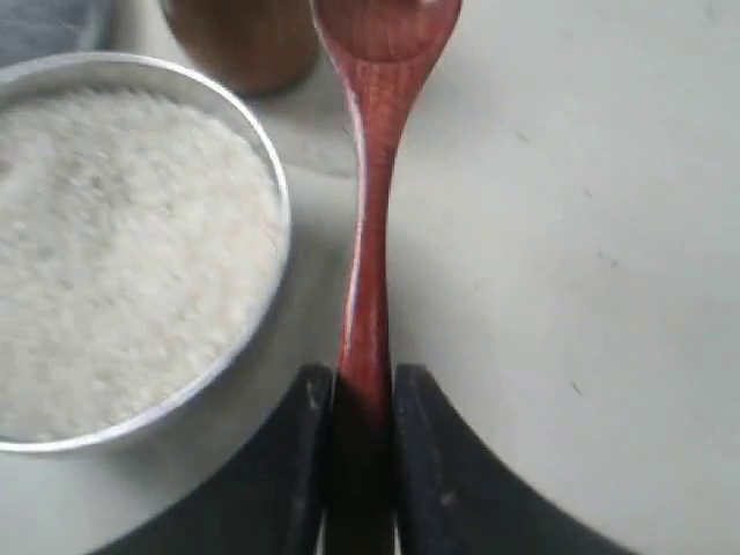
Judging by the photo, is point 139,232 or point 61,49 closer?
point 139,232

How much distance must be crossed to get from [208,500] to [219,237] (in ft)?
0.449

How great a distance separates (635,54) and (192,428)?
28.7cm

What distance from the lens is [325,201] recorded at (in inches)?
10.55

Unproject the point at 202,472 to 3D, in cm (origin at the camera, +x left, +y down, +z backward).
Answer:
(6.2, 8.2, -21.6)

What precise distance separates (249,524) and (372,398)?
4.1 centimetres

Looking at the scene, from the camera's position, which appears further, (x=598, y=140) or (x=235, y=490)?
(x=598, y=140)

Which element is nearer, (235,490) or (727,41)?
(235,490)

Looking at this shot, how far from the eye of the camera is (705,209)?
10.44 inches

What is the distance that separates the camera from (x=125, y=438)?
16.4 cm

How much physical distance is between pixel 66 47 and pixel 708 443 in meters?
0.344

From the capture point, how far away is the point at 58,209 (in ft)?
0.677

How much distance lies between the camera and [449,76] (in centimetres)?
30.2

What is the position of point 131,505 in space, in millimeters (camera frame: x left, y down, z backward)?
(87, 93, -211)

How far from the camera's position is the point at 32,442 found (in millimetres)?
168

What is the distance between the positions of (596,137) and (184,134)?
0.195m

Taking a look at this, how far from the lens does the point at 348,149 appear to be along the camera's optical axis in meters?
0.280

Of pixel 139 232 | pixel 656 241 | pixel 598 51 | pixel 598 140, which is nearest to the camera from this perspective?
pixel 139 232

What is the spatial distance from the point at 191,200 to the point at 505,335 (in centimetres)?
13.7

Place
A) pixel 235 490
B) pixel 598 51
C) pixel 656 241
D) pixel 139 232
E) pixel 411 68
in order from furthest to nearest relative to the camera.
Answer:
pixel 598 51, pixel 656 241, pixel 139 232, pixel 411 68, pixel 235 490

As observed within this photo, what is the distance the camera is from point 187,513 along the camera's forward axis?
6.6 cm

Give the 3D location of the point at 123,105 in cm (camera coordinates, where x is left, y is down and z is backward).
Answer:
(9.5, -5.7, -22.2)

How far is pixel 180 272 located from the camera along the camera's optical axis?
0.631 feet
